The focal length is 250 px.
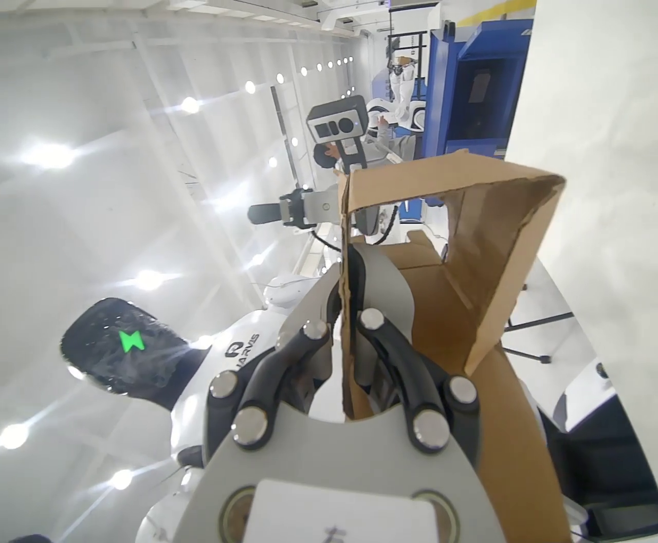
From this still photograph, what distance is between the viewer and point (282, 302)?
60.0 cm

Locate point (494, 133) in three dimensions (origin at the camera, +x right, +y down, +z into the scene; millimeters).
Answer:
(644, -519, 993)

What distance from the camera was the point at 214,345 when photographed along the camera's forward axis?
466 millimetres

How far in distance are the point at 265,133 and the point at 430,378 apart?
5895 mm

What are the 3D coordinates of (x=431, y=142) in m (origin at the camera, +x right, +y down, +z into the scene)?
(0.460, -0.579, 1.200)

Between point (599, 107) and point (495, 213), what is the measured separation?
15.43 inches

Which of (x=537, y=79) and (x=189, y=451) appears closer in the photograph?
(x=189, y=451)

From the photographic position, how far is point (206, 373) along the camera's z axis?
419 mm

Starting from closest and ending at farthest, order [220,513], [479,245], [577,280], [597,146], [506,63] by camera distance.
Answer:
[220,513] → [479,245] → [597,146] → [577,280] → [506,63]

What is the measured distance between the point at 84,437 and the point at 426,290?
4.204m

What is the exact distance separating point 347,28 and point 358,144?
8.133 meters

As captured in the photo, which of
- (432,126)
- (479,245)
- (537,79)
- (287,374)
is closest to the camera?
(287,374)

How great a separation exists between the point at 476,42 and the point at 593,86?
47.9 centimetres

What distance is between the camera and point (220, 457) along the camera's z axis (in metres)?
0.053

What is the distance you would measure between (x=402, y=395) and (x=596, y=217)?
17.66 inches

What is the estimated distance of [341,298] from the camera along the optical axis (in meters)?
0.107

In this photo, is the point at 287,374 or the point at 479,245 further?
the point at 479,245

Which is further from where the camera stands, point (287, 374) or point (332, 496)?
point (287, 374)

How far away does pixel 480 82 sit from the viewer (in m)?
1.001

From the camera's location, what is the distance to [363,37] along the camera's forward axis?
5925 mm

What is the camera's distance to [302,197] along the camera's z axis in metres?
0.299

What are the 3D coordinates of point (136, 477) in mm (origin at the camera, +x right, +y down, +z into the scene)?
(-2519, 2715, 2743)

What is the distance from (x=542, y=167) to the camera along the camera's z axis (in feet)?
1.537
